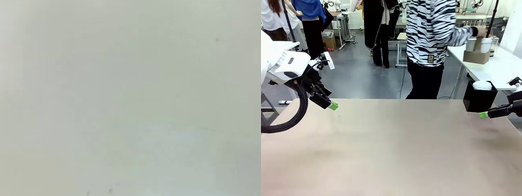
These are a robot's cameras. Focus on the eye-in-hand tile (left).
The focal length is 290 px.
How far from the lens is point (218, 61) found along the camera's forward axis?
31.4cm

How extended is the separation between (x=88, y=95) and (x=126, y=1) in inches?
6.38

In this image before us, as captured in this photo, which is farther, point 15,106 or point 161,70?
point 15,106

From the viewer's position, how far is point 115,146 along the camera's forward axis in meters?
0.304

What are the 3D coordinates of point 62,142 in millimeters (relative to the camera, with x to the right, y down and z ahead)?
(-81, 51, 332)

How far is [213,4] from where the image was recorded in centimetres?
36.0

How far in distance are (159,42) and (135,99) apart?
0.275 feet

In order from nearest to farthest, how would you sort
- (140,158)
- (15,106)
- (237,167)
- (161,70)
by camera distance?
(237,167)
(140,158)
(161,70)
(15,106)

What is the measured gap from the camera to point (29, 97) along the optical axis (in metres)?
0.391

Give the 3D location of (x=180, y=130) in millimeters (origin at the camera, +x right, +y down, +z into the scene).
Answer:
(50, 32, 288)

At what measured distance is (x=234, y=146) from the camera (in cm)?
26.0

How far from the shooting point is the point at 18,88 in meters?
0.411

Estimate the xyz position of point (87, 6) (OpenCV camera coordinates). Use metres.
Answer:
(-0.069, -0.148, 0.449)

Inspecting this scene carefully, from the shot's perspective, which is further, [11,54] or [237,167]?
[11,54]

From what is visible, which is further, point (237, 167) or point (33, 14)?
point (33, 14)

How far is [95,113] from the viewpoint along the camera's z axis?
0.336 metres

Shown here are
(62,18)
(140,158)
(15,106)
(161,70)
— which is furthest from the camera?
(62,18)

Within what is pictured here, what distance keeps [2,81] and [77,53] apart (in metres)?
0.139

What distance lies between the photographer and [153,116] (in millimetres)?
307

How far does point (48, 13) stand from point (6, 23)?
0.357 ft

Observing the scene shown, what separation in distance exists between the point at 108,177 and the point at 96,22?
0.763ft

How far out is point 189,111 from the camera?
0.295 metres
